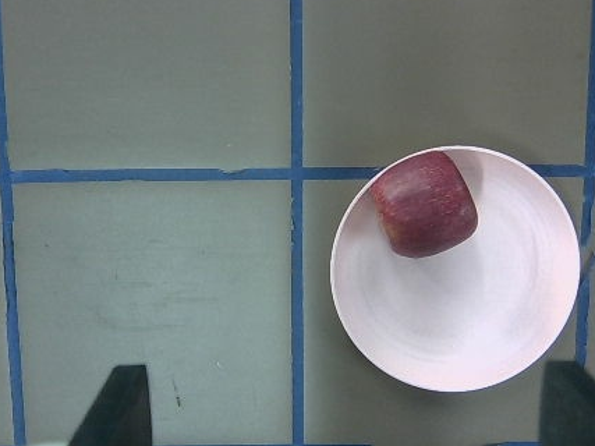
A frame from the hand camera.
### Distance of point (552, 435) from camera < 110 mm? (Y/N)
N.

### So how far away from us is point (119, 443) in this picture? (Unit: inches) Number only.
4.8

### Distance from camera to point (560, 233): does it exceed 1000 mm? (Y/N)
N.

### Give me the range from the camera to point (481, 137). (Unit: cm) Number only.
52.6

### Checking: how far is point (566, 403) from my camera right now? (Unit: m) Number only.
0.132

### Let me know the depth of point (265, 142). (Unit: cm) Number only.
52.6

